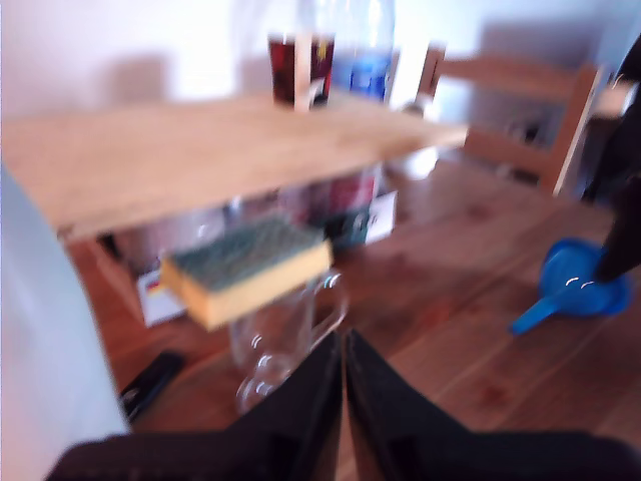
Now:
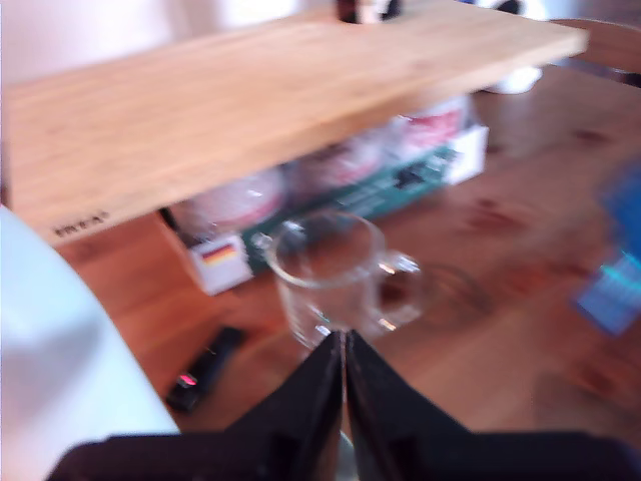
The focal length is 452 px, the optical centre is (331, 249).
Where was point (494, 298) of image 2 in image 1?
[407, 329]
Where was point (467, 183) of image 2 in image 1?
[381, 242]
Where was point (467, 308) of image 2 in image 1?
[386, 337]
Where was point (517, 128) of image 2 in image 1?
[420, 203]
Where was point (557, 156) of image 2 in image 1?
[453, 225]
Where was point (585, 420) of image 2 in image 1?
hidden
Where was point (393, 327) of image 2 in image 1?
hidden
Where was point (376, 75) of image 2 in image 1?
[310, 143]
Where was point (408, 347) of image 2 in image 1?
hidden
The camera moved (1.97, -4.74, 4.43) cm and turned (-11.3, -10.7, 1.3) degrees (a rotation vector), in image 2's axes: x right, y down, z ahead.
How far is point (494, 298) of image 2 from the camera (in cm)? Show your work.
Same point in image 1: (407, 329)
Lens distortion: small
Corrected for the turn = (407, 329) rotated by (11.3, 10.7, -1.3) degrees = (497, 238)
Shift in y = 238 - 298 = -60 px
Pixels from centre = 238 - 249 = -11 px
Depth = (focal length * move down - pixels from centre * move ahead) / shift = (452 * (-4.74) - (-11) * 4.43) / (-60) = (-2142.48 - (-48.73)) / (-60) = -2093.75 / (-60) = 34.9 cm
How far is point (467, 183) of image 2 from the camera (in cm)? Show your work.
Same point in image 1: (381, 242)
Lens distortion: small
Corrected for the turn = (381, 242) rotated by (11.3, 10.7, -1.3) degrees = (471, 147)
Shift in y = 147 - 183 = -36 px
Pixels from centre = 147 - 249 = -102 px
Depth = (focal length * move down - pixels from centre * move ahead) / shift = (452 * (-4.74) - (-102) * 4.43) / (-36) = (-2142.48 - (-451.86)) / (-36) = -1690.62 / (-36) = 47.0 cm
